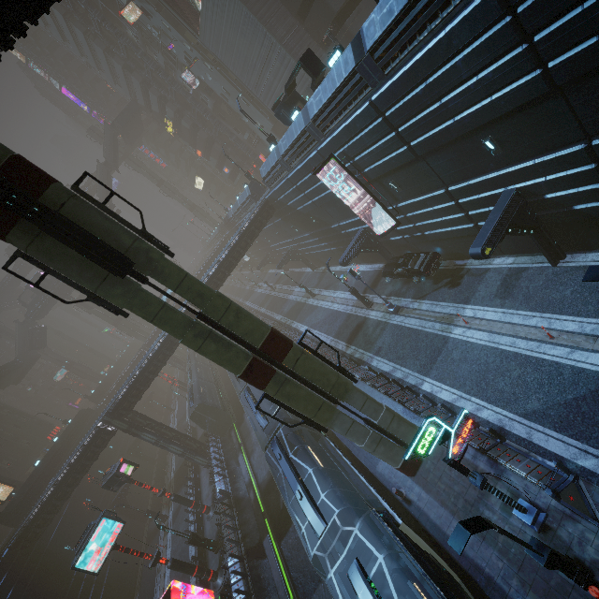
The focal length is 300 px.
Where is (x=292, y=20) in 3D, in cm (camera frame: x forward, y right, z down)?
(2805, -66, -2616)

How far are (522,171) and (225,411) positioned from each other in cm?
3293

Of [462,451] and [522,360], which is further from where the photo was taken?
[522,360]

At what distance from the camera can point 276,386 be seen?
1147 cm

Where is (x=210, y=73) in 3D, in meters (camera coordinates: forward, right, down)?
(40.03, -11.95, -30.21)

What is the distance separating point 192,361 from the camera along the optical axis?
53094 mm

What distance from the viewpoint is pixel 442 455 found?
14.0 m

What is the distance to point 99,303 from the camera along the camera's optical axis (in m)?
9.45

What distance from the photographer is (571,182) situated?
1173 cm

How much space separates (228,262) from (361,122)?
19.5 m

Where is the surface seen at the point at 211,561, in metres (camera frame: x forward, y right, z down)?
(22.64, -6.62, 19.78)

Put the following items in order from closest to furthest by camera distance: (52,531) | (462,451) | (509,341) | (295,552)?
(462,451), (509,341), (295,552), (52,531)

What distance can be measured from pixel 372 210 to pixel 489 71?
12307 mm

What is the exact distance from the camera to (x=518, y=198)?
1341cm

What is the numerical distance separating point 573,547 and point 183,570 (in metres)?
21.7

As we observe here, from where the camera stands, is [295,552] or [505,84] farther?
[295,552]

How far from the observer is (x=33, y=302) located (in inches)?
2069

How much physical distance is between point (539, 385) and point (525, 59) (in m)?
11.9

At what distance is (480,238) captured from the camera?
1315 cm

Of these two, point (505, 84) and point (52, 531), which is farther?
point (52, 531)

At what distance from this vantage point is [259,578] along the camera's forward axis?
61.4 feet

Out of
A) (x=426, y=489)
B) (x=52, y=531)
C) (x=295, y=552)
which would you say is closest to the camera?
(x=426, y=489)

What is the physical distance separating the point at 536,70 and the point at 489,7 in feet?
8.00
